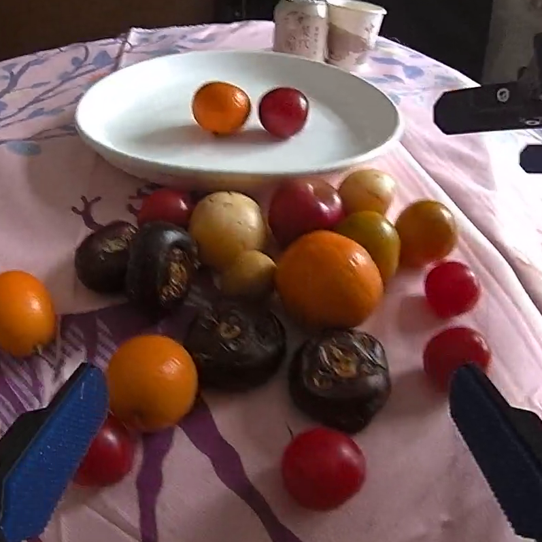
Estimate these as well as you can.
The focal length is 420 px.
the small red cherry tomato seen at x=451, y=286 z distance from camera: 19.5 cm
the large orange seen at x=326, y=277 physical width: 4.5 cm
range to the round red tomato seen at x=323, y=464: 12.4 cm
